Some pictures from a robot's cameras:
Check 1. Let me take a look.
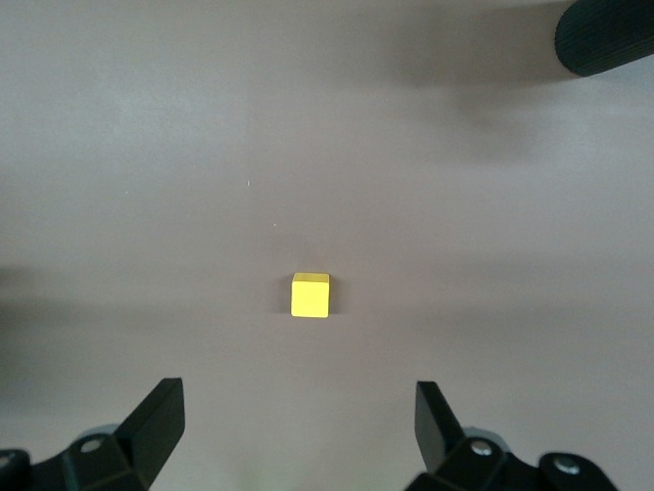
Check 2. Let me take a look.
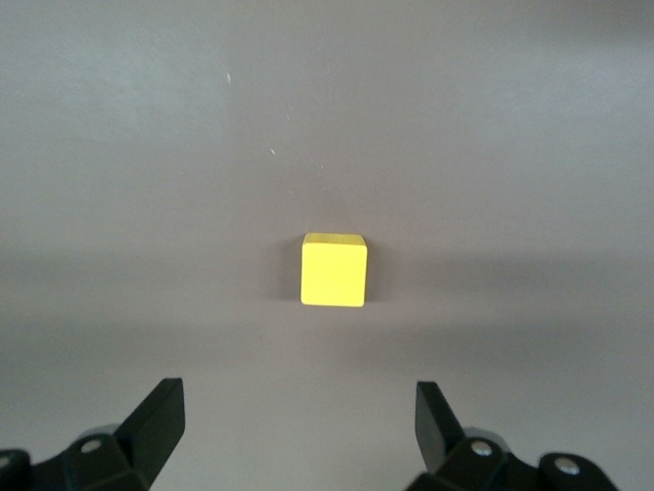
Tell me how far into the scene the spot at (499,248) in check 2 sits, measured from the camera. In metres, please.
It's 0.349 m away.

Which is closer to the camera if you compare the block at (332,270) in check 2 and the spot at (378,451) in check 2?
The block at (332,270) in check 2, by the look of it.

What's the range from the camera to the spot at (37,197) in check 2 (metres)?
Roughly 0.344 m.

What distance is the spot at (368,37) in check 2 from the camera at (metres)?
The spot at (368,37) in check 2 sits about 0.315 m away.

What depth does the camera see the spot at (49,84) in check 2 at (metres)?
0.324 m or so.

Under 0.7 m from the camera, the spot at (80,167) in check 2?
Yep.

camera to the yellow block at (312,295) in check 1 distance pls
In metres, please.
0.528 m.

